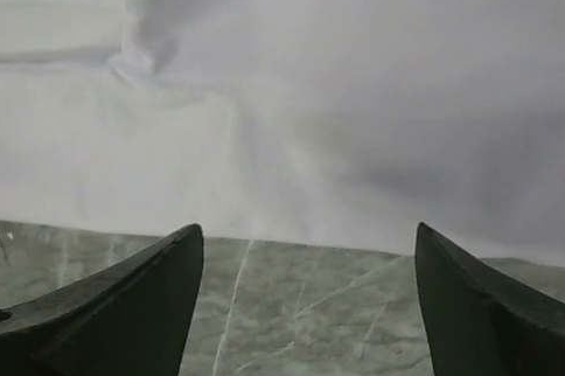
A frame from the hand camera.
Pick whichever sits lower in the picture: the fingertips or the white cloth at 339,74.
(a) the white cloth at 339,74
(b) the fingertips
b
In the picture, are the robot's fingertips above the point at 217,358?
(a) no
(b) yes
b
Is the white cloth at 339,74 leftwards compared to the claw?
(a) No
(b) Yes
a
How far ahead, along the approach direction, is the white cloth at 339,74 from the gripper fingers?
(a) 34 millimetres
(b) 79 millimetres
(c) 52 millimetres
b
